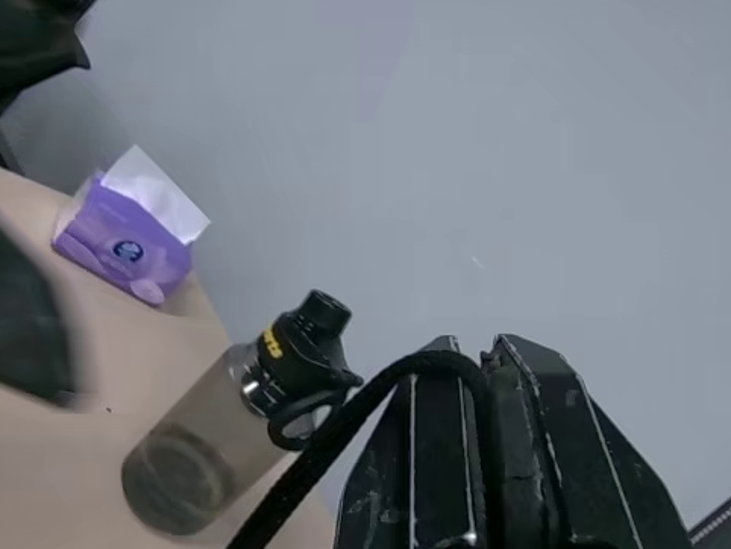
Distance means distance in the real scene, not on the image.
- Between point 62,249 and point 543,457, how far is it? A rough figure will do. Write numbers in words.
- Sixty-two centimetres
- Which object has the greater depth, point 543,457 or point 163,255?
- Point 163,255
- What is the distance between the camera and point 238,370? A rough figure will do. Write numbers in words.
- Forty-one centimetres
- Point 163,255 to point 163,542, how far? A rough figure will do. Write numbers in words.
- Thirty-two centimetres
